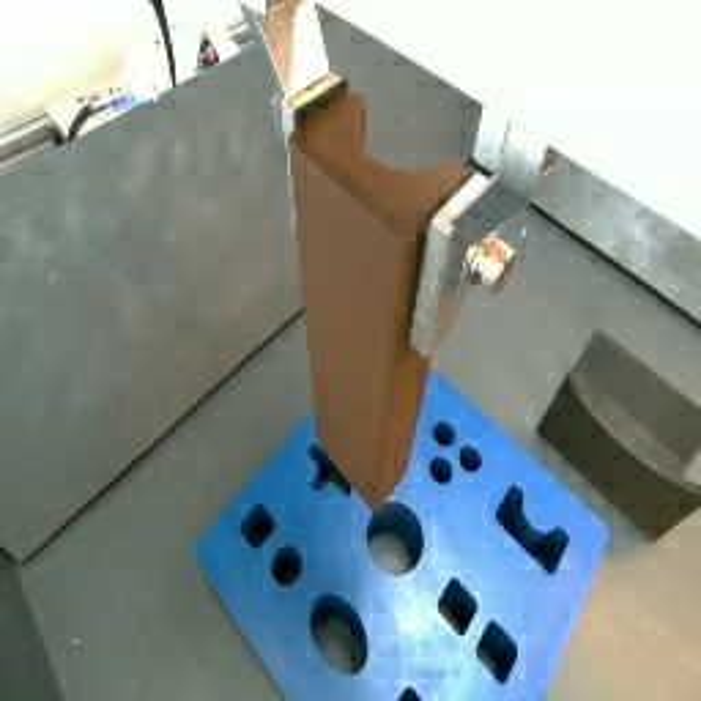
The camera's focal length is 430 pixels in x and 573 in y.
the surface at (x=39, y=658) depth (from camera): 31.6 centimetres
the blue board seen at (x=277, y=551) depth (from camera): 32.0 centimetres
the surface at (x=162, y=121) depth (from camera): 39.4 centimetres
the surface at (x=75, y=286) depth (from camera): 35.5 centimetres
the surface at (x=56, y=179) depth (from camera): 34.2 centimetres
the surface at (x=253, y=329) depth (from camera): 45.4 centimetres
